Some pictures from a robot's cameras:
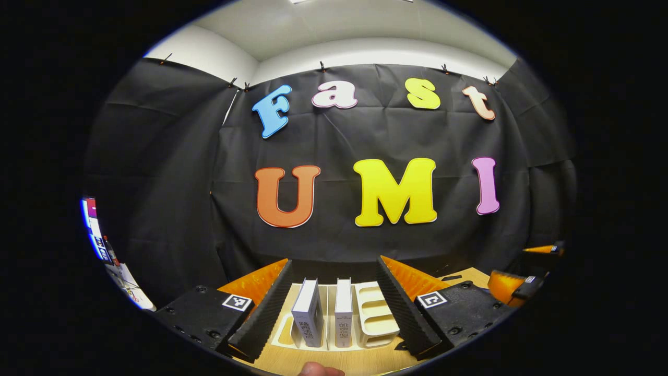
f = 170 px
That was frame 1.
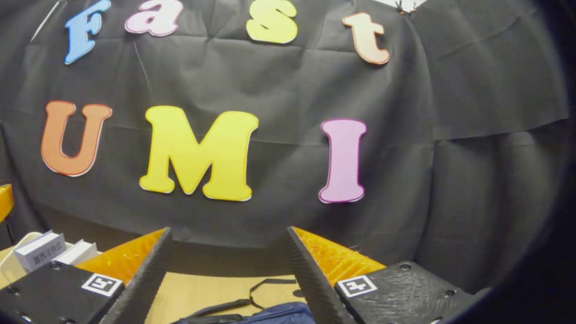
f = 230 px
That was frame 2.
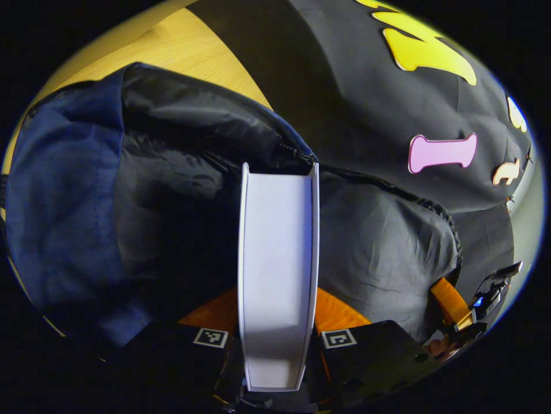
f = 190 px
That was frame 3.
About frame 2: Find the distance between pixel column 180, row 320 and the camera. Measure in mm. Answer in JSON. {"estimate_mm": 440}
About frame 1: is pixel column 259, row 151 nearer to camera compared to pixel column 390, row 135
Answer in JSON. {"estimate": false}
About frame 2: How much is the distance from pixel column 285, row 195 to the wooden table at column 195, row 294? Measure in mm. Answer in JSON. {"estimate_mm": 481}
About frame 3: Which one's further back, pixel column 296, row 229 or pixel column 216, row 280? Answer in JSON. {"estimate": "pixel column 216, row 280"}
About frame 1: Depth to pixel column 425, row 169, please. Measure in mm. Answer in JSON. {"estimate_mm": 616}
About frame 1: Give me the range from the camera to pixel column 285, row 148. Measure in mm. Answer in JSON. {"estimate_mm": 755}
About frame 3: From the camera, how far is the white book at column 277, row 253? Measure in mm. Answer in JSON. {"estimate_mm": 91}
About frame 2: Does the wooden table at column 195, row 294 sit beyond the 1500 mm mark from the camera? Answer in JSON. {"estimate": false}
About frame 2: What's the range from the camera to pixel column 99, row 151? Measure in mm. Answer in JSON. {"estimate_mm": 591}
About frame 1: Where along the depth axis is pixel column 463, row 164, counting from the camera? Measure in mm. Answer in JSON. {"estimate_mm": 558}
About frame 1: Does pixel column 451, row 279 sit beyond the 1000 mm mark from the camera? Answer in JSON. {"estimate": false}
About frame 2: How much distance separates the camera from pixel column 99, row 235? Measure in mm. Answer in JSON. {"estimate_mm": 574}
